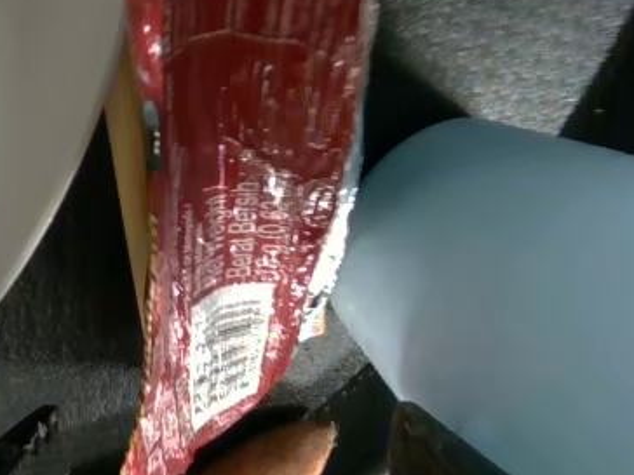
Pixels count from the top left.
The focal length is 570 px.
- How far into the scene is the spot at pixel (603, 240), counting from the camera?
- 8.6 centimetres
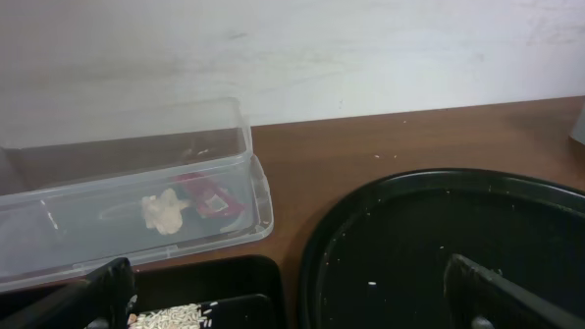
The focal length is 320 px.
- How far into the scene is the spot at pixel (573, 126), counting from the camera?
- 51.3 centimetres
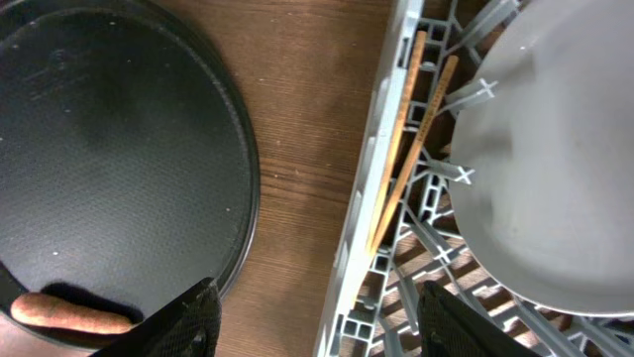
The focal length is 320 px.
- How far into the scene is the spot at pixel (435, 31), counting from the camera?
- 27.4 centimetres
